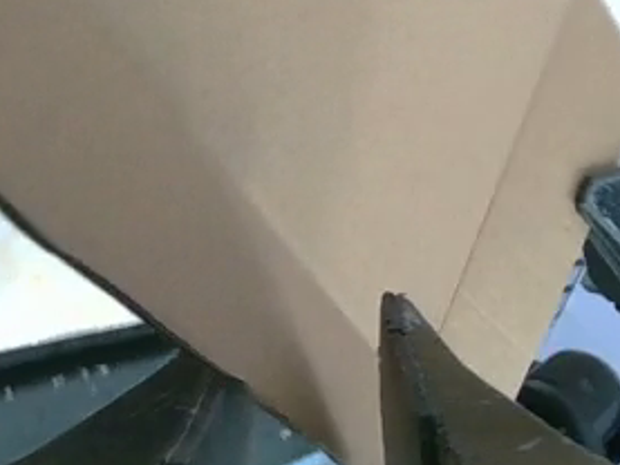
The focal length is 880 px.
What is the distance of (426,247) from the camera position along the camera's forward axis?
0.842 ft

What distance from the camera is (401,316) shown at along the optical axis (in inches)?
5.23

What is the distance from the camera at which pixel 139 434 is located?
88 millimetres

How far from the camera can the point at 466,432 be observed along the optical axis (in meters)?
0.089

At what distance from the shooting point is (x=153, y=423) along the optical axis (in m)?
0.091

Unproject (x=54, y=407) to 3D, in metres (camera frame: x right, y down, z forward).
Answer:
(-0.104, 0.072, 0.358)

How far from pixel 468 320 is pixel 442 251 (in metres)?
0.033

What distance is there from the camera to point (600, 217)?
0.336 m

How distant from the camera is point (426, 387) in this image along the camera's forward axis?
0.102 metres

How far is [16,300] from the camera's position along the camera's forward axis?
1.038 ft

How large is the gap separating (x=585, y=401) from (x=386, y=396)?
1.416 feet

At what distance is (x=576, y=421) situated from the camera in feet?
1.684

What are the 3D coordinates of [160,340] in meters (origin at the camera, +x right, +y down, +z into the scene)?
(-0.068, 0.049, 0.398)

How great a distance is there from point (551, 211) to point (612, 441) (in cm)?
26.4

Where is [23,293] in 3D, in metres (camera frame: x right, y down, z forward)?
(-0.104, 0.022, 0.317)
